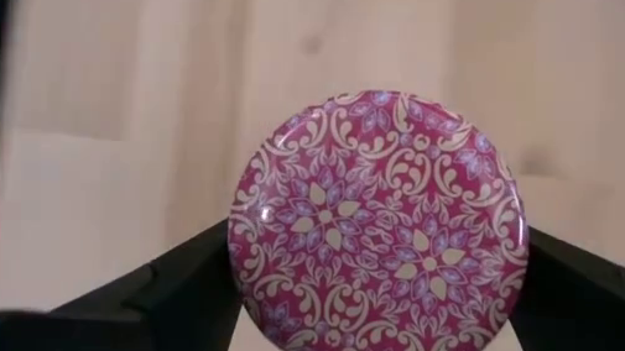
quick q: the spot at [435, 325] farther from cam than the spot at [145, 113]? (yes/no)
no
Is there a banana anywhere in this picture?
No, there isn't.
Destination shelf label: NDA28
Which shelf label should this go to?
It should go to the shelf labelled NDA28.
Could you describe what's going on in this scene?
A glossy round object with a pink, cream and purple floral pattern is between the black fingers of a gripper. Behind it is a pale wooden surface, which looks out of focus.
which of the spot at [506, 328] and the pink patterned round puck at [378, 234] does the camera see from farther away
the spot at [506, 328]
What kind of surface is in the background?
Pale, light-brown wood.
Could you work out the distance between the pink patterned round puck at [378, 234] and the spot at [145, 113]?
13.0 cm
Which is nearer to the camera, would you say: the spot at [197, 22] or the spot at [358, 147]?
the spot at [358, 147]
